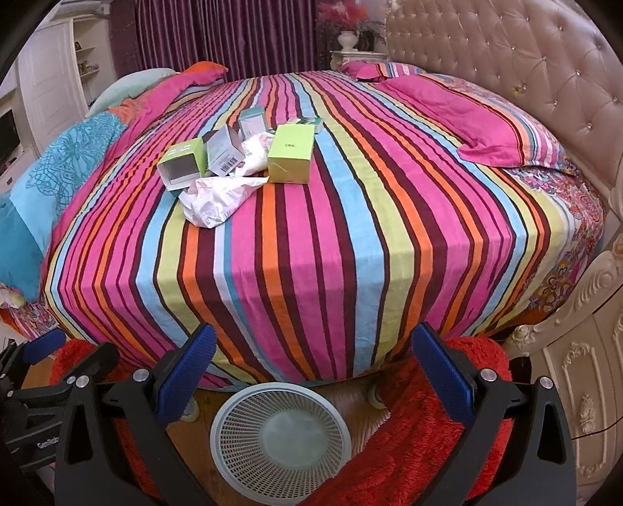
the surface at (388, 330) vs the surface at (214, 241) closest - the surface at (214, 241)
the surface at (440, 207) depth value - 28.2cm
the surface at (388, 330) to the surface at (440, 207) straight line - 18.6cm
